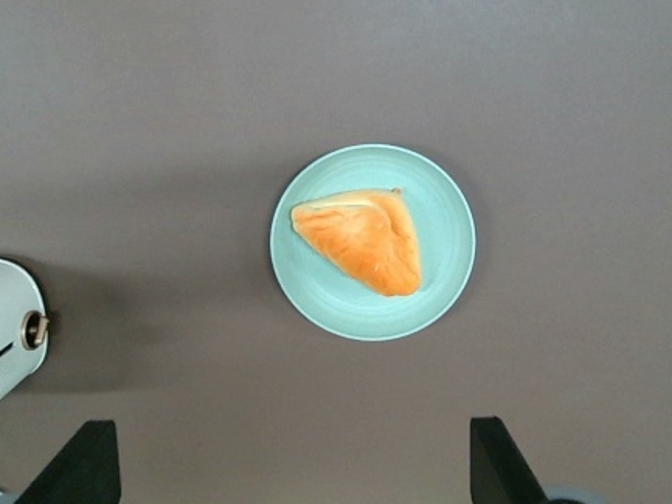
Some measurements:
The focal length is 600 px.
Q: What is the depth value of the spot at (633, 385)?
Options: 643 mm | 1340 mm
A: 643 mm
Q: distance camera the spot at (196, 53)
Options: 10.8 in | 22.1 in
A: 22.1 in
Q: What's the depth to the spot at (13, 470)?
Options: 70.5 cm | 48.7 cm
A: 70.5 cm
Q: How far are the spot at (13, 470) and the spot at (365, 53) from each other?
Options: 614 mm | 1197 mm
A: 614 mm
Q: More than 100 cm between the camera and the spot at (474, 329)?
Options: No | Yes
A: No
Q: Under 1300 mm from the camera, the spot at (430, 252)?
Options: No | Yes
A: Yes
